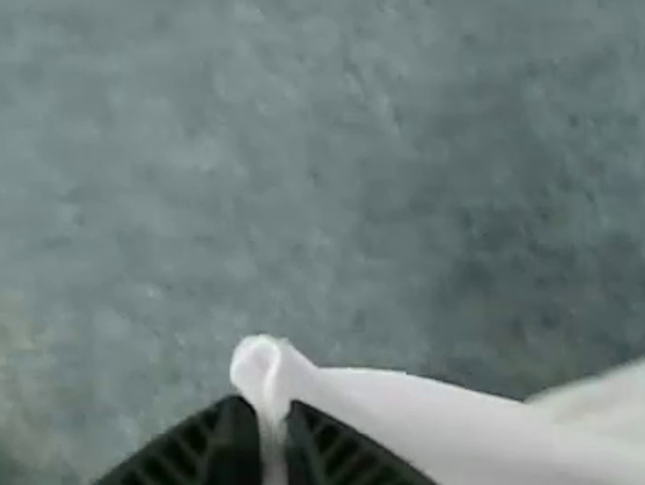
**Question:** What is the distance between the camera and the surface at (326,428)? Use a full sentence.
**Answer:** By my estimate, the surface at (326,428) is 0.124 m from the camera.

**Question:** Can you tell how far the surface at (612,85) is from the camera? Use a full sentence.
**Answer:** In this image, the depth of the surface at (612,85) is roughly 0.341 m.

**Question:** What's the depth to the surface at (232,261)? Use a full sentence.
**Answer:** The surface at (232,261) lies at roughly 0.321 m from the camera.

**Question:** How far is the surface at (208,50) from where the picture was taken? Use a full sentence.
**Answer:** The z-distance from the camera to the surface at (208,50) is 0.350 m.

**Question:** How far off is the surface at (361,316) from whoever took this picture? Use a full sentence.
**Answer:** The image puts the surface at (361,316) at a depth of 0.314 m.

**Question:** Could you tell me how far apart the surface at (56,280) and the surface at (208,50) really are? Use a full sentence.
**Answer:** The distance from the surface at (56,280) to the surface at (208,50) is 0.114 m.

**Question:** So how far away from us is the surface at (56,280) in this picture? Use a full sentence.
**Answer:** From where the picture was taken, the surface at (56,280) is about 0.321 m away.

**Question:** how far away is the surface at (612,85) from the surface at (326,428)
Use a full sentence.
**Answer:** A straight line from the surface at (326,428) to the surface at (612,85) would be 0.263 m long.

